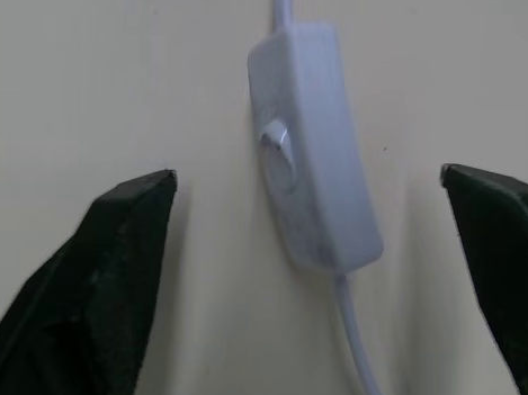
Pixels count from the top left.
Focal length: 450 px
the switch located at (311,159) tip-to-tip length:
0.056 metres
